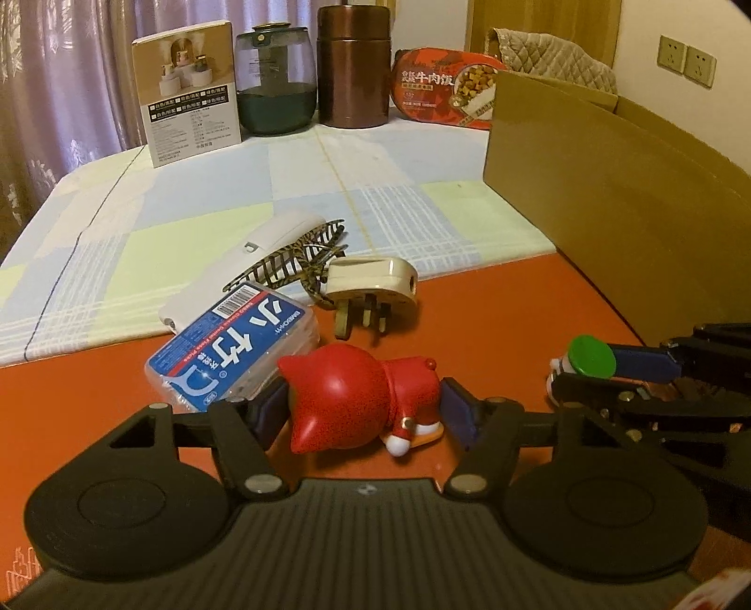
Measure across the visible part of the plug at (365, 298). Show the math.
Physical size ≈ 5.0 cm
Edges: (328, 298), (416, 298)
Size in the image = 416 − 328 = 88 px
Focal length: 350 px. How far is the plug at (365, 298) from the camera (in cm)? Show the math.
Distance from the camera = focal length × physical size ÷ size in the image = 350 × 5.0 ÷ 88 = 19.9 cm
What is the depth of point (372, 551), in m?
0.044
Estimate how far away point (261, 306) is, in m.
0.181
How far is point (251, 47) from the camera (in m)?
0.359
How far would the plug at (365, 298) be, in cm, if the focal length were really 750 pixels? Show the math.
Distance from the camera = focal length × physical size ÷ size in the image = 750 × 5.0 ÷ 88 = 42.6 cm
